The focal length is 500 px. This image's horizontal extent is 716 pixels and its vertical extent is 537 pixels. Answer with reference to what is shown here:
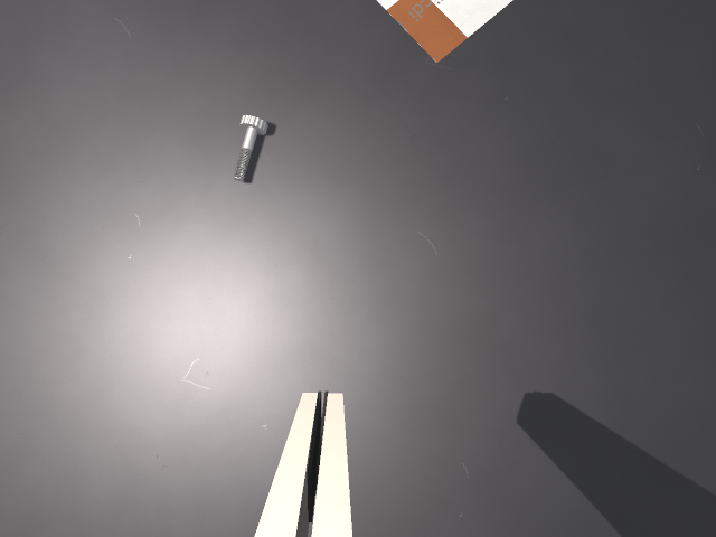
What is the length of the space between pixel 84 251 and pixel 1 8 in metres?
0.16

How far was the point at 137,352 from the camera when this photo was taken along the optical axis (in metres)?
0.27

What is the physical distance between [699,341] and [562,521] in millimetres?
113

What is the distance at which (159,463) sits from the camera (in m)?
0.26

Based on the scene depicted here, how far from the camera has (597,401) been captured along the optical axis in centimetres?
25.1

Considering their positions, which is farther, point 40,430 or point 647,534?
point 40,430

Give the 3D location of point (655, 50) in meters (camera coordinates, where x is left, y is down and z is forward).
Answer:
(-0.163, -0.119, 0.276)

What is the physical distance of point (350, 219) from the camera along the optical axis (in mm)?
270

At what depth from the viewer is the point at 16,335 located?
270 millimetres

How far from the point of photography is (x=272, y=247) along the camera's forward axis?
0.27m

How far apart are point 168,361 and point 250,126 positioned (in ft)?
0.43

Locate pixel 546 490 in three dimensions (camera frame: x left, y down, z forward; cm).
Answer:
(-9.2, 10.9, 24.6)

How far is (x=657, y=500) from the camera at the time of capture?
0.24 meters

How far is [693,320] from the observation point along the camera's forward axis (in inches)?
10.01

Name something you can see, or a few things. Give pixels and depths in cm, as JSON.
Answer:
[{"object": "bolt", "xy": [248, 142], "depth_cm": 26.9}]

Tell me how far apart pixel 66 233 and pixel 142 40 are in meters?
0.12

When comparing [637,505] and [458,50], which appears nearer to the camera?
[637,505]

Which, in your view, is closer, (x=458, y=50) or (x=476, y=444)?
(x=476, y=444)
